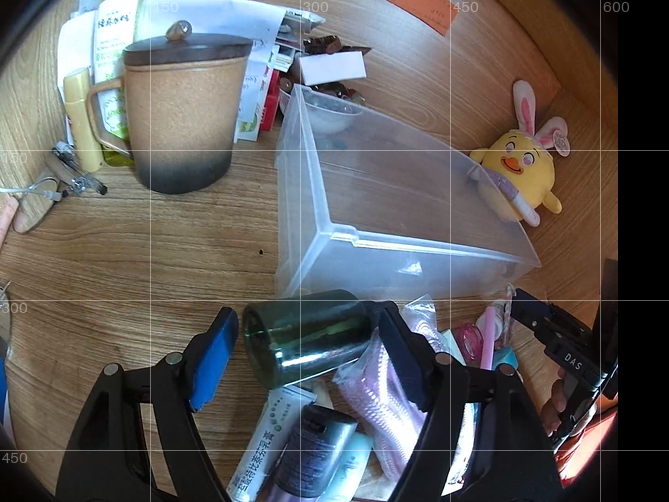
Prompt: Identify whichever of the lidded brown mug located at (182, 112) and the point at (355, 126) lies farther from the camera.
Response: point at (355, 126)

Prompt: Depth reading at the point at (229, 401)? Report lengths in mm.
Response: 101

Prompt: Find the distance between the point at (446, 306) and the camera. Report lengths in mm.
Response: 184

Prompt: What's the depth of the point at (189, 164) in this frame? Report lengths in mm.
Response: 141

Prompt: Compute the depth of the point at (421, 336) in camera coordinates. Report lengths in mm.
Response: 81

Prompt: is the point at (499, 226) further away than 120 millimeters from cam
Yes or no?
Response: Yes.

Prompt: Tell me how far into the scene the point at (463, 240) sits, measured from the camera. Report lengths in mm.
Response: 248

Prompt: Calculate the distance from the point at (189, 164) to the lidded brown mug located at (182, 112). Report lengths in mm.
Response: 41

